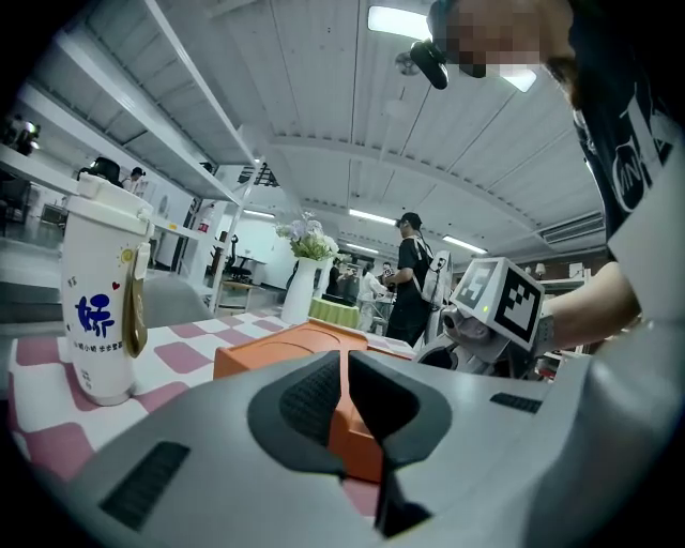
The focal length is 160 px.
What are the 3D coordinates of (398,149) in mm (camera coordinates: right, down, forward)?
(773, -1703, 1844)

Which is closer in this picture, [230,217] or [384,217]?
[384,217]

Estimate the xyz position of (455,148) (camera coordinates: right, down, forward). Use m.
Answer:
(1.425, -1.577, 1.492)

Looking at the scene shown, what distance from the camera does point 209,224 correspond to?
1207 millimetres

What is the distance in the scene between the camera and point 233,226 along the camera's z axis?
1279mm

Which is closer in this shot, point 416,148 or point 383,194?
point 416,148

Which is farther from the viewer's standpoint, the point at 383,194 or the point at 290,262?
the point at 290,262

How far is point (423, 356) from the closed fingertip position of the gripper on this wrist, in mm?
140

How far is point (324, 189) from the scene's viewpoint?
10.958ft

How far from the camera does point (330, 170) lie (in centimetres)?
267.0

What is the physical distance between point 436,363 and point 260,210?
5588mm

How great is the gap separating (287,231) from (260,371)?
0.504 metres

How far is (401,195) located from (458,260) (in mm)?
3193

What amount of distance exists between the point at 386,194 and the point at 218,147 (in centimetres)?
281.8

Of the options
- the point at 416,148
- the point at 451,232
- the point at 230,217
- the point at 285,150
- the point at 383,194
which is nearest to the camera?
the point at 416,148

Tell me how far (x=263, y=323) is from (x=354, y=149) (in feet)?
7.990

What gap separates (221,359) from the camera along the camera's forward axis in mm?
124

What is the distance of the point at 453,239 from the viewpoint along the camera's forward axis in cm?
316.3

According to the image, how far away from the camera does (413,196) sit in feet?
9.113

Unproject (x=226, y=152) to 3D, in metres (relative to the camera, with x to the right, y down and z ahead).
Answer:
(-1.093, -1.137, 1.120)

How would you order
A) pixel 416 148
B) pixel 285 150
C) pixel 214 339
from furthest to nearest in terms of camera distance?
pixel 285 150
pixel 416 148
pixel 214 339

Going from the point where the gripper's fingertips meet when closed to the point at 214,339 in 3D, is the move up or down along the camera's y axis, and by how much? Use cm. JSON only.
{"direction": "down", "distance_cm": 8.2}

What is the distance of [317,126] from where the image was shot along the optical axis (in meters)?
1.759

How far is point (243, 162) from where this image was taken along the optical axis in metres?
1.249

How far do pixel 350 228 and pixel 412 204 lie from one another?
1.973 meters

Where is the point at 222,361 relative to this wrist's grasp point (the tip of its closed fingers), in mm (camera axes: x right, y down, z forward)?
(-124, 32, 14)

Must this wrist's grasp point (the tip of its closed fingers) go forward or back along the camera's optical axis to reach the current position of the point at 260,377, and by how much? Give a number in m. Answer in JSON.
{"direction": "back", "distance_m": 0.048}
